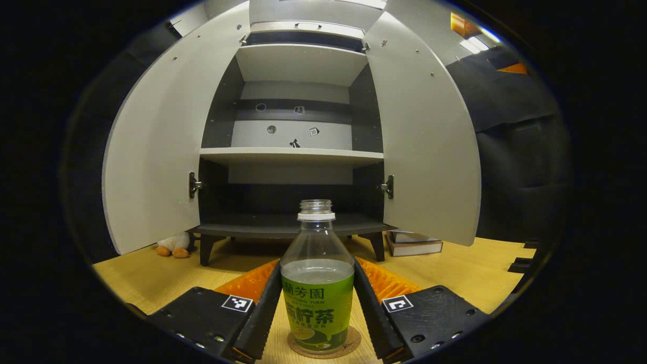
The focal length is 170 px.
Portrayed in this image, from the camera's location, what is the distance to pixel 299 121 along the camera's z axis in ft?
2.06

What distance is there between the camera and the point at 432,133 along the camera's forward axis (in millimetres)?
250

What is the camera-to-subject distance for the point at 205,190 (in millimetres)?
354

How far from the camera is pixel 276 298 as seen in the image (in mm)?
96

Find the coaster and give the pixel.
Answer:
[352,340]

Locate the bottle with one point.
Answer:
(317, 288)

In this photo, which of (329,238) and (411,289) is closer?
(411,289)

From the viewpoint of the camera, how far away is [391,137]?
0.38 meters

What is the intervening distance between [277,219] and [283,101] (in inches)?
20.06

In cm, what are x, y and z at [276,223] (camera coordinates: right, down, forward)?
(-12.7, 12.6, 44.2)

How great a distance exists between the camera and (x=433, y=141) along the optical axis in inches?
9.92

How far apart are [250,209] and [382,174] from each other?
469mm

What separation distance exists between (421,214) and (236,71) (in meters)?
0.74

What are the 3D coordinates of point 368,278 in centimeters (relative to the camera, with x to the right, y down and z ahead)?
(3.3, 8.0, 10.3)

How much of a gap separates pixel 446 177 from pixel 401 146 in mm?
147

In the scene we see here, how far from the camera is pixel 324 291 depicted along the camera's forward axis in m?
0.10

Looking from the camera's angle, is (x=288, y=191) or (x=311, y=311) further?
(x=288, y=191)

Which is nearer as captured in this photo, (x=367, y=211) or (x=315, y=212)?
(x=315, y=212)

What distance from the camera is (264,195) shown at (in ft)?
1.95
